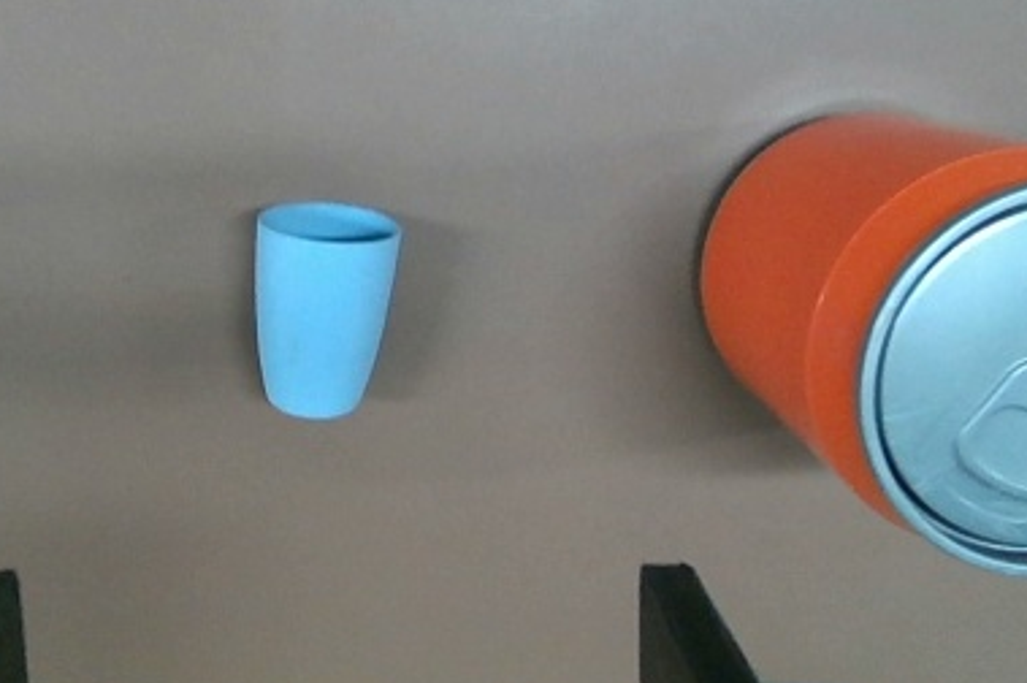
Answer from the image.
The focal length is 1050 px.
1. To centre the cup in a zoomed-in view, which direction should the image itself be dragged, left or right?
Right
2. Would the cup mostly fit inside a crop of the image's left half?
Yes
